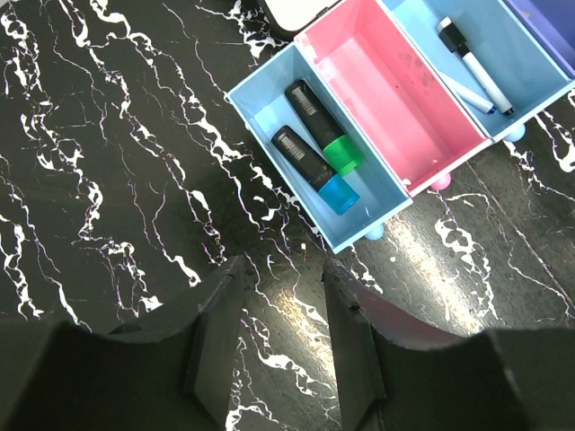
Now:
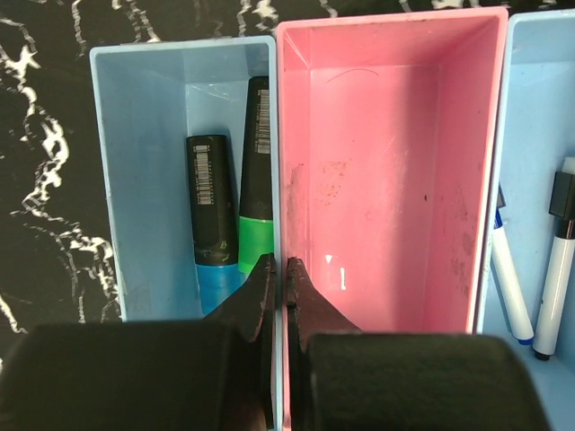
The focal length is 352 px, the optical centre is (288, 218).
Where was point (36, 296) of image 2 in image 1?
[89, 294]
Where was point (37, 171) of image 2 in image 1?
[85, 213]
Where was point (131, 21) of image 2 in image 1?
[129, 122]
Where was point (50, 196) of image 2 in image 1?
[94, 225]
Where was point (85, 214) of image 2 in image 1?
[115, 230]
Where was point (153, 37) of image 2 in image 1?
[141, 126]
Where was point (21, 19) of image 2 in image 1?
[74, 136]
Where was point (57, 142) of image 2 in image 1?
[95, 193]
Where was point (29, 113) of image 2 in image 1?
[79, 182]
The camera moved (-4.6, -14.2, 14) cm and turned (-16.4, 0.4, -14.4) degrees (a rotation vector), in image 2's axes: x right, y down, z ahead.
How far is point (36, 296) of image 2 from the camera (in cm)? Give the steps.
In image 1: (89, 294)
Lens distortion: small
With the camera's turn undone = (89, 294) rotated by (16.4, -0.4, 14.4) degrees = (86, 141)
Parallax in y = 141 - 296 = -155 px
Pixels from centre = 141 - 218 = -77 px
Depth = (focal length * move down - pixels from centre * move ahead) / parallax = (352 * (-14.2) - (-77) * 14) / (-155) = (-4998.4 - (-1078)) / (-155) = -3920.4 / (-155) = 25.3 cm
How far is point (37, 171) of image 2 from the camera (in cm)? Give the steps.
In image 1: (85, 213)
Lens distortion: small
With the camera's turn undone = (85, 213) rotated by (16.4, -0.4, 14.4) degrees = (89, 54)
Parallax in y = 54 - 171 = -117 px
Pixels from centre = 54 - 218 = -164 px
Depth = (focal length * move down - pixels from centre * move ahead) / parallax = (352 * (-14.2) - (-164) * 14) / (-117) = (-4998.4 - (-2296)) / (-117) = -2702.4 / (-117) = 23.1 cm
